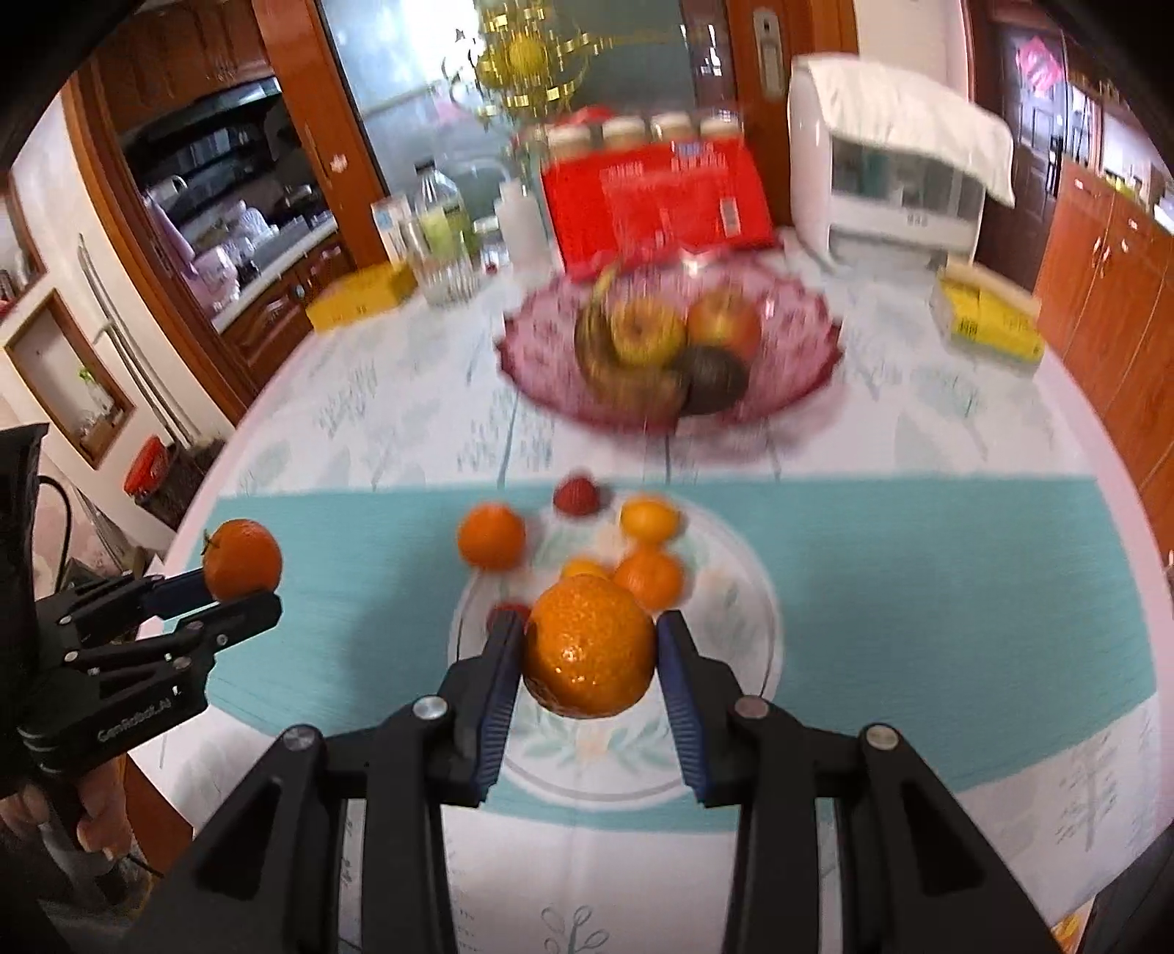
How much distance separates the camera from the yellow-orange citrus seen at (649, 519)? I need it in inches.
10.7in.
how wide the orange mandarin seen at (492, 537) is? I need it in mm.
46mm.
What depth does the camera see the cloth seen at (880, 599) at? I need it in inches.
9.2in.
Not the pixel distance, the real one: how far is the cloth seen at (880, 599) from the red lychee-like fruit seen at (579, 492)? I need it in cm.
20.9cm.
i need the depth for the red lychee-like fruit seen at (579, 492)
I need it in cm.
29.1cm.
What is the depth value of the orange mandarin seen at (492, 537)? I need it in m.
0.276m.
